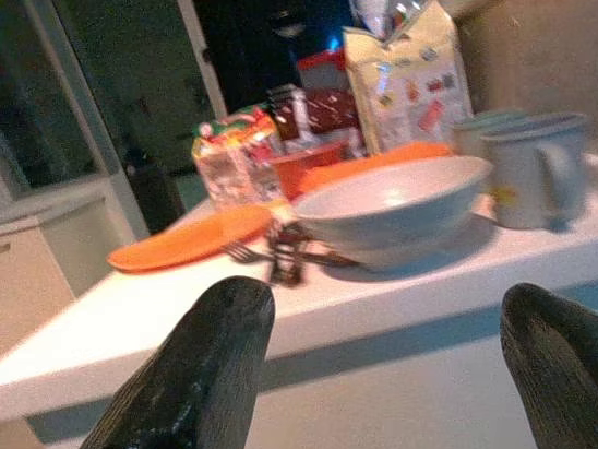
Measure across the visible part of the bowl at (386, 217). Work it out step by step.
Actual span: about 12.1 cm
Opposite edges: (323, 240), (480, 183)
Span in pixels = sqrt((480 - 323)^2 + (240 - 183)^2) = 167 px
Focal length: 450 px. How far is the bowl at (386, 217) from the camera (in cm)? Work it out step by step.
Distance = focal length * actual span / span in pixels = 450 * 12.1 / 167 = 32.6 cm
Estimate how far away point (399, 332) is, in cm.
35.8
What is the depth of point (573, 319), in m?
0.077
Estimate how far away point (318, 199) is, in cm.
40.6
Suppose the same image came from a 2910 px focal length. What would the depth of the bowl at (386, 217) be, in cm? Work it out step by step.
Distance = focal length * actual span / span in pixels = 2910 * 12.1 / 167 = 210.8 cm
